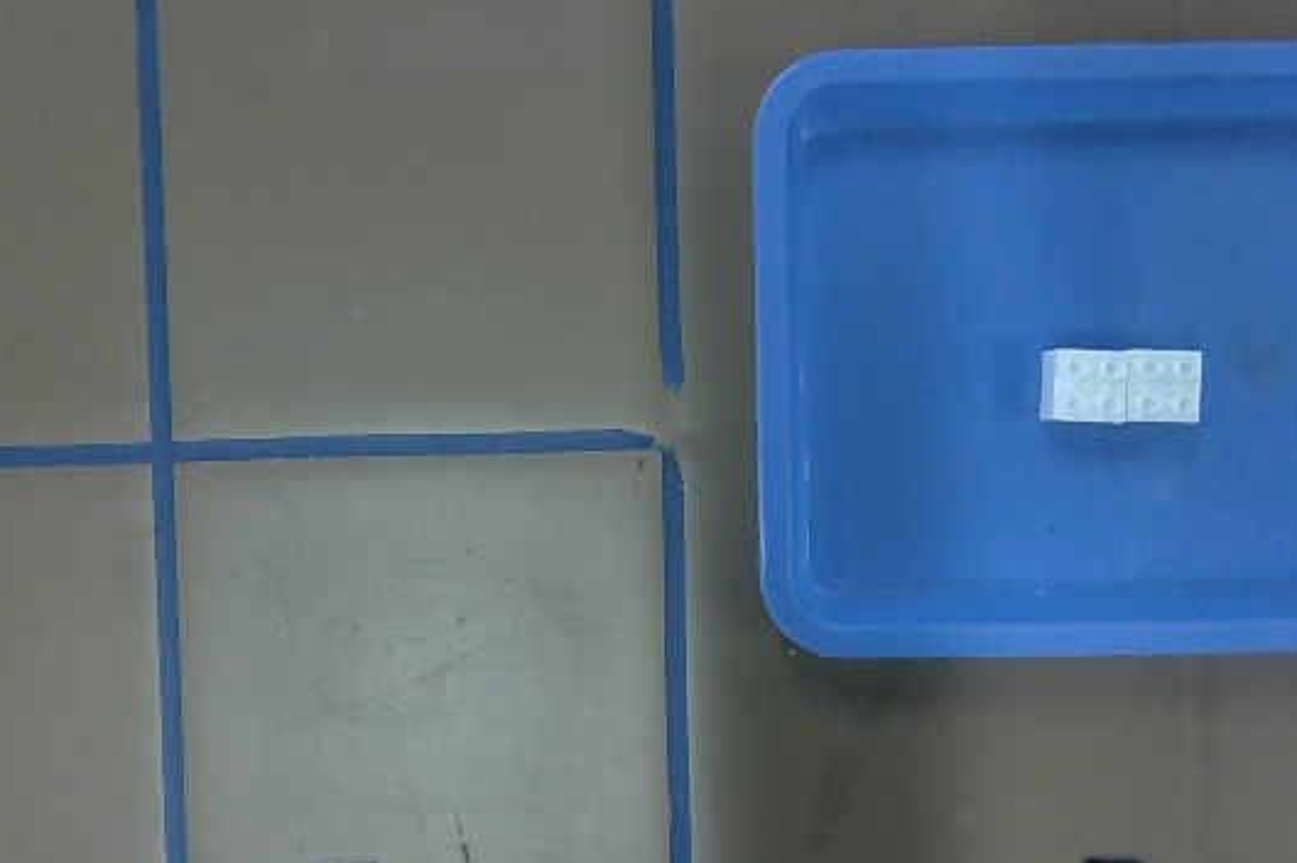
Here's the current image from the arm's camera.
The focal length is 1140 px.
the white block near <1080, 381> width, estimated (mm) = 36
